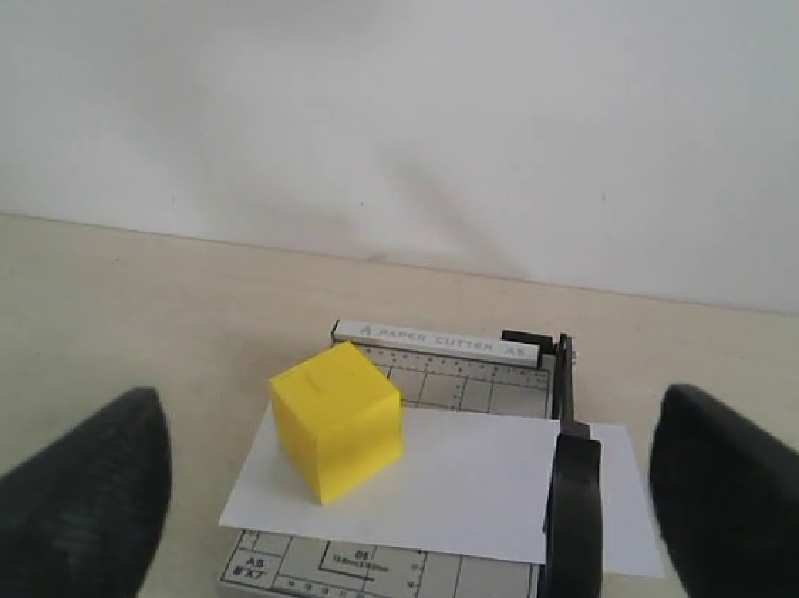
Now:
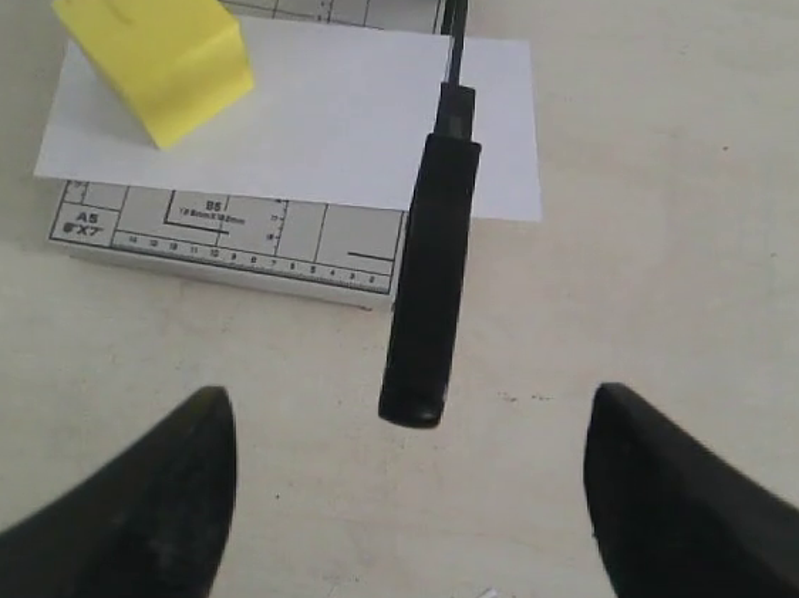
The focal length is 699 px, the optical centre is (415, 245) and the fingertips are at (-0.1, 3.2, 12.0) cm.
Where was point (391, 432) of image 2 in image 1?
out of view
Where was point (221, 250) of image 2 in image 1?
[366, 596]
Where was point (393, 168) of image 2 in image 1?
[516, 522]
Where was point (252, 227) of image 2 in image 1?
[394, 575]
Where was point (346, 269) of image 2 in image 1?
out of view
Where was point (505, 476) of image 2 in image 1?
out of view
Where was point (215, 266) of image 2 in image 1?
out of view
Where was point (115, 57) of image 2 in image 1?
[310, 413]
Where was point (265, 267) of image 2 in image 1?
out of view
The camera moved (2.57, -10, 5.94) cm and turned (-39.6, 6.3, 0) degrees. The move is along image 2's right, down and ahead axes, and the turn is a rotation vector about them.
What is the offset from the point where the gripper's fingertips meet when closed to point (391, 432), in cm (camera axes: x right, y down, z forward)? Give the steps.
Same point in image 1: out of view, so can't triangulate
Estimated depth ≈ 36.7 cm
Right of the camera = (x - centre x) × depth / focal length = (391 - 415) × 36.7 / 699 = -1.3 cm
Down from the camera = (y - centre y) × depth / focal length = (432 - 245) × 36.7 / 699 = 9.8 cm
From the fingertips = (right, down, depth) - fingertips = (-1.3, 9.8, 36.7) - (-0.1, 3.2, 12.0) = (-1.2, 6.6, 24.7) cm
Between the fingers? no
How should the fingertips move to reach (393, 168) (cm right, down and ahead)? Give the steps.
Same point in image 1: (516, 522)
Lens distortion: small
With the camera's turn undone = (516, 522) rotated by (39.6, -6.3, 0) degrees = (434, 17)
Shift in y = 17 - 168 = -151 px
Pixels from centre = 17 - 245 = -228 px
Depth = (focal length × move down - pixels from centre × move ahead) / shift = (699 × (-10) - (-228) × 5.94) / (-151) = (-6990 - (-1354.32)) / (-151) = -5635.68 / (-151) = 37.3 cm
Right of the camera = (x - centre x) × depth / focal length = (393 - 415) × 37.3 / 699 = -1.2 cm
Down from the camera = (y - centre y) × depth / focal length = (168 - 245) × 37.3 / 699 = -4.1 cm
From the fingertips = (right, down, depth) - fingertips = (-1.2, -4.1, 37.3) - (-0.1, 3.2, 12.0) = (-1.1, -7.3, 25.3) cm
Between the fingers? no
